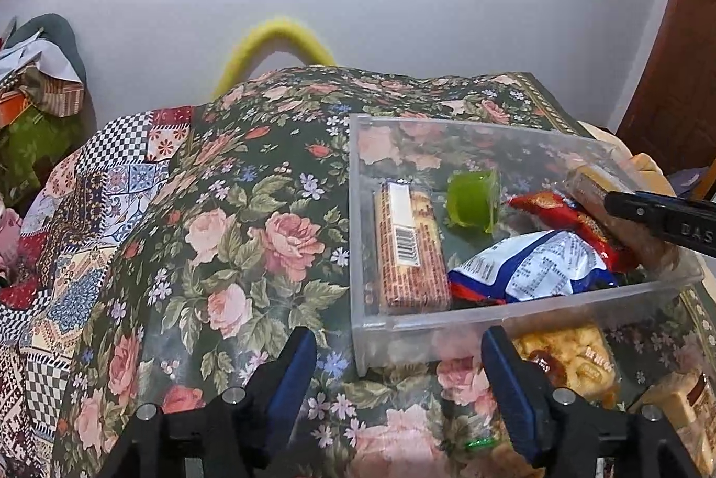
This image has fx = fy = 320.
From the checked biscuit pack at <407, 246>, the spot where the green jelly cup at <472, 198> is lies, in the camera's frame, 5 cm to the right, 3 cm up and 2 cm forward.
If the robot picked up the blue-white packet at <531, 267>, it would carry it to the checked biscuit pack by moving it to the left in the frame.
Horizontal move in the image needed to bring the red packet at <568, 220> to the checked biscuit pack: left.
